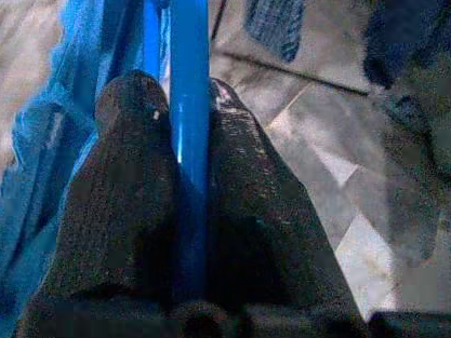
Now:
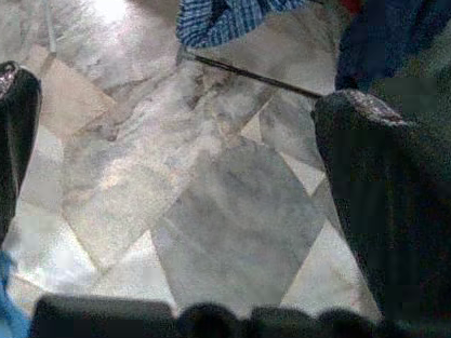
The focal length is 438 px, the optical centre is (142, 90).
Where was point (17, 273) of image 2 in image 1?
hidden
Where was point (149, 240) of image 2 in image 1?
hidden
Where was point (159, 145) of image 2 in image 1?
hidden
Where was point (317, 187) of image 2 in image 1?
[349, 179]
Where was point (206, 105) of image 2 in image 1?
hidden
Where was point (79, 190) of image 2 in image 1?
hidden
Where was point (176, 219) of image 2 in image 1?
hidden
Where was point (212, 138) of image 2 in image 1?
hidden
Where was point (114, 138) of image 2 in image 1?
hidden
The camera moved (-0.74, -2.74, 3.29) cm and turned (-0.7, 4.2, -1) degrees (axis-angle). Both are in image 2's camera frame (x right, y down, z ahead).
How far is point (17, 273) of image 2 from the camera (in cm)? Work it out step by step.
In image 1: hidden, so can't triangulate
Depth ≈ 82.9 cm
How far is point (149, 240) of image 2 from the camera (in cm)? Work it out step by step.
In image 1: hidden, so can't triangulate
Depth ≈ 92.4 cm
